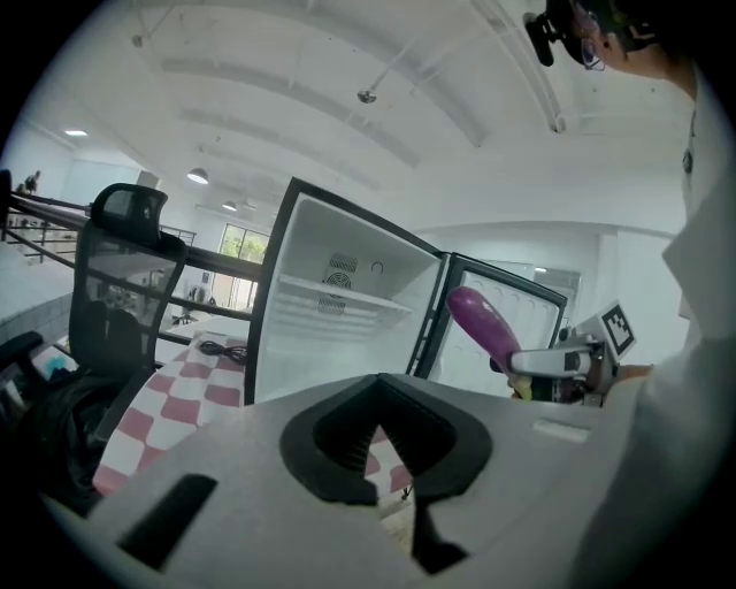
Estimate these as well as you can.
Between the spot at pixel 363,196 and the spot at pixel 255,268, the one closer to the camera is the spot at pixel 255,268.
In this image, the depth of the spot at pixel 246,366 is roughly 0.274 metres.
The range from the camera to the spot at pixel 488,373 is 0.411 metres.
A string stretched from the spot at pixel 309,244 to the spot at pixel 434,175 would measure 3.185 metres.
